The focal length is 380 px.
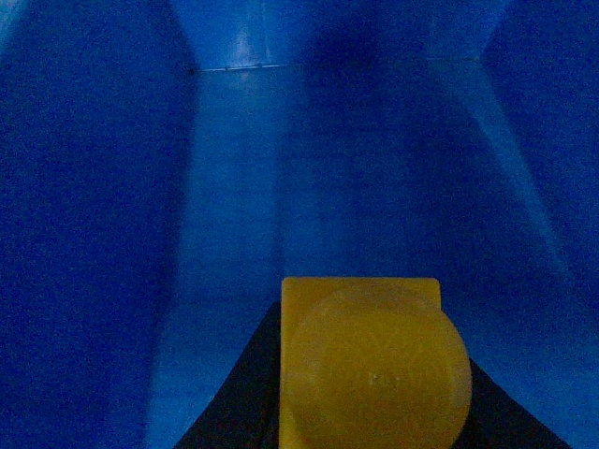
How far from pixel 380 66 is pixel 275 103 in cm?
11.6

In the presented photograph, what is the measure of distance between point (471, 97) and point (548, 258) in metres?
0.172

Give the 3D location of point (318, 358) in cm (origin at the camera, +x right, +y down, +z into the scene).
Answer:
(0.2, 2.1, 6.4)

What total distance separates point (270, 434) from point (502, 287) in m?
0.259

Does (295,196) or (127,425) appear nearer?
(127,425)

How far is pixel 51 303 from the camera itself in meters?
0.169

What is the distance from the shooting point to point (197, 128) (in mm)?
355

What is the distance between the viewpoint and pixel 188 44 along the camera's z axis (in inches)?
14.41

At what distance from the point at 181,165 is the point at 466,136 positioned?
0.257 meters

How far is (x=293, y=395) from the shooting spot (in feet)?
0.211

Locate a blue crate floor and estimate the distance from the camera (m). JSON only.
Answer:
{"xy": [355, 178], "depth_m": 0.324}

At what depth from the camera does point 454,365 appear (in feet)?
0.208

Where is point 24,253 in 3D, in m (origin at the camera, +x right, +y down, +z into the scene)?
(-0.118, 0.009, 0.157)

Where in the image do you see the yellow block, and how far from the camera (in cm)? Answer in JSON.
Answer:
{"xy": [372, 366], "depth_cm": 6.3}

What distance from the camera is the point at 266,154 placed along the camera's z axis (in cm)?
33.8

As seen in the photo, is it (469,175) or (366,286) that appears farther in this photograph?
(469,175)

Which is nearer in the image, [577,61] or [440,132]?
[577,61]

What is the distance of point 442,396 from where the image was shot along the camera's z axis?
0.061 meters

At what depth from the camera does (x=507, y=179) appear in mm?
320
